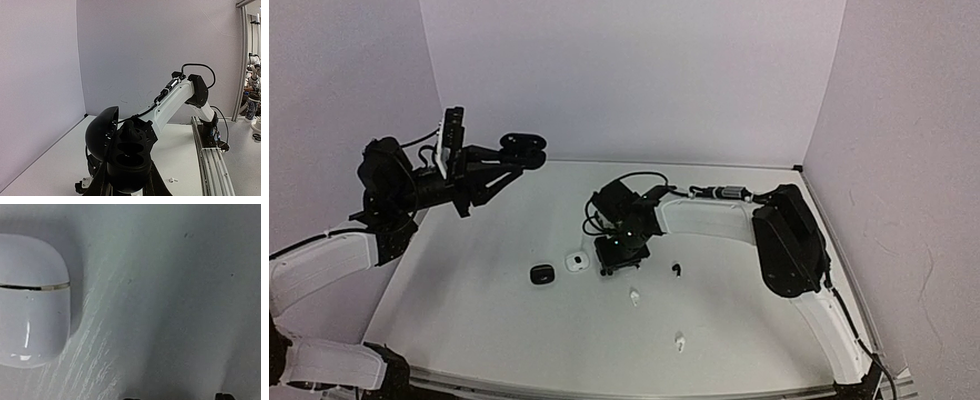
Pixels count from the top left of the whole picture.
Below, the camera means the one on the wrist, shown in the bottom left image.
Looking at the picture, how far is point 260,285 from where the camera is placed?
87 millimetres

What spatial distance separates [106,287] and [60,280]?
0.016 metres

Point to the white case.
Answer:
(6, 299)

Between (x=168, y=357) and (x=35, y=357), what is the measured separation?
4.4cm

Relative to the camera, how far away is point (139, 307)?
10.0 centimetres

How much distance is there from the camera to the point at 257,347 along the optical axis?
9.1 cm

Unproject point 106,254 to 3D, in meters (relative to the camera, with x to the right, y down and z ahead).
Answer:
(-0.008, -0.016, 0.100)

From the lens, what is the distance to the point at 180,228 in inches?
3.60

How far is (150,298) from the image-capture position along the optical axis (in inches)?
3.87

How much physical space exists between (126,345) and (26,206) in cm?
6.2

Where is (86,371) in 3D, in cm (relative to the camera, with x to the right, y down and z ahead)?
(-1.6, 2.6, 11.1)

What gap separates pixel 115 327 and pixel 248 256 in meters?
0.049

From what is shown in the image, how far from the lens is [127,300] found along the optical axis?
0.331ft

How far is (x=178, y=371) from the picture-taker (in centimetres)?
10.0

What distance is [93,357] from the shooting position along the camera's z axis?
4.28 inches
